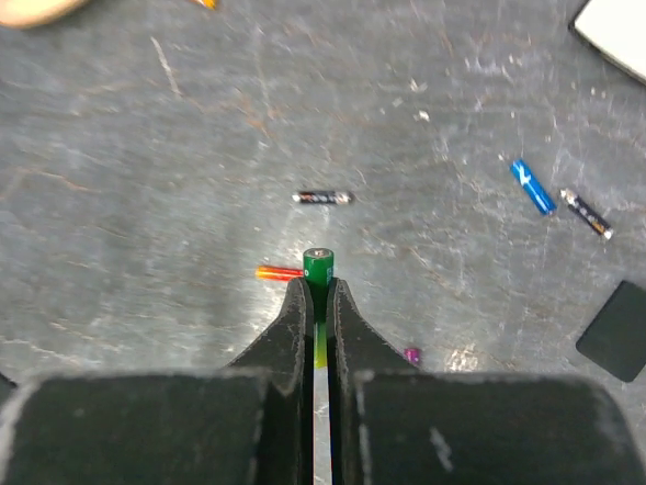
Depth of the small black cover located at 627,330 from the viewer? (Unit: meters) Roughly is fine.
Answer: 0.27
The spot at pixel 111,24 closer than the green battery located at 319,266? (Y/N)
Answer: N.
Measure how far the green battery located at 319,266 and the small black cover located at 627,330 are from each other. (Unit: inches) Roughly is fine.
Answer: 10
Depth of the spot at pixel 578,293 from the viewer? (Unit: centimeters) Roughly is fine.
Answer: 29
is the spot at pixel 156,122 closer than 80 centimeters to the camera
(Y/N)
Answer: Y.
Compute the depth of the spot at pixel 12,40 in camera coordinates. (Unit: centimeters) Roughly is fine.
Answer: 42
